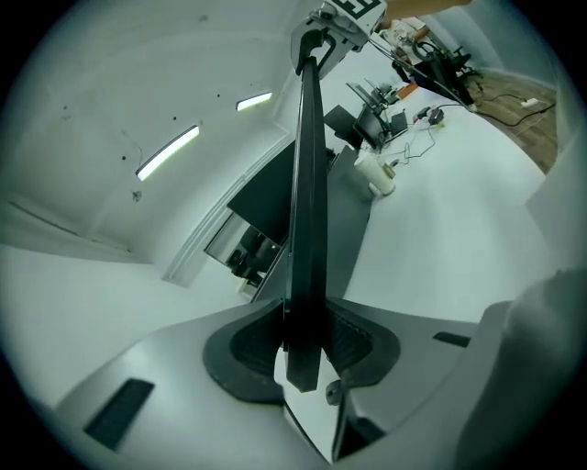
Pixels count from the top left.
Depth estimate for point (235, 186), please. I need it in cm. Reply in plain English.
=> In this image, the depth of point (235, 186) is roughly 298.6 cm.
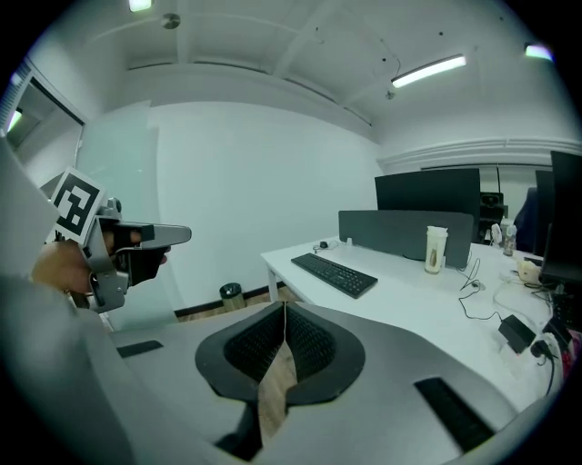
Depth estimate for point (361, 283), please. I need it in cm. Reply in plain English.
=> In this image, the depth of point (361, 283) is roughly 44.7 cm.
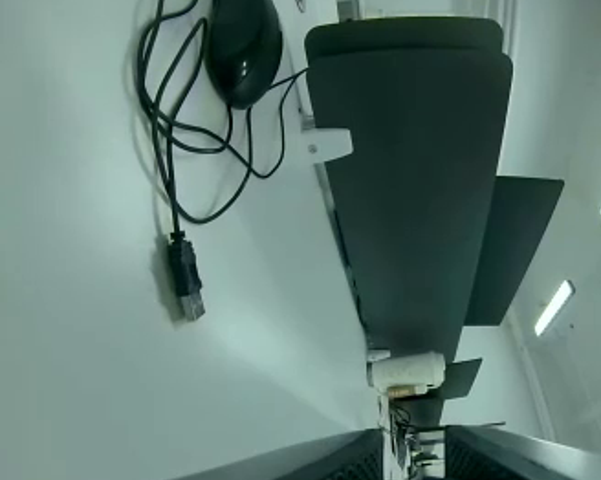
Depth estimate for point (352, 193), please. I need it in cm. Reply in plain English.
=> In this image, the depth of point (352, 193) is roughly 40.4 cm.
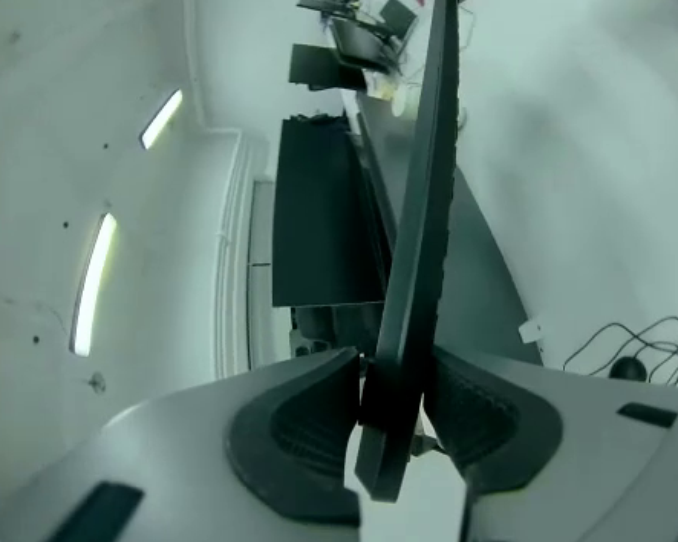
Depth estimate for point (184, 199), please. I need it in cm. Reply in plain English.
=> In this image, the depth of point (184, 199) is roughly 332.4 cm.
